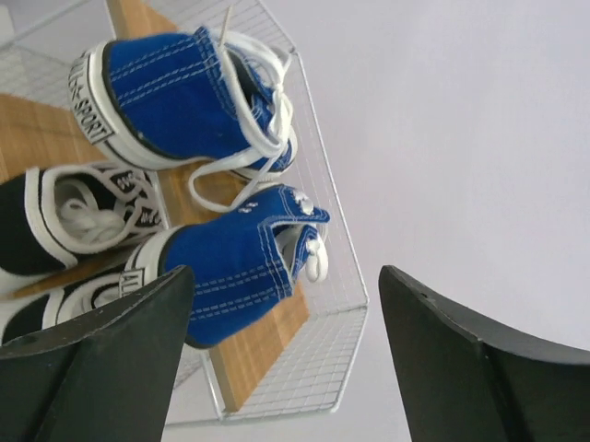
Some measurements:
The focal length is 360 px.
Q1. How far should I advance the hand so its fingertips are level with the blue shoe near x=160, y=101? (Unit: centimeters)
A1. 7.3

Q2. The blue shoe near x=160, y=101 sideways from the fingers: how far? (Unit: centimeters) Use signs: + is left.
A2. 5.9

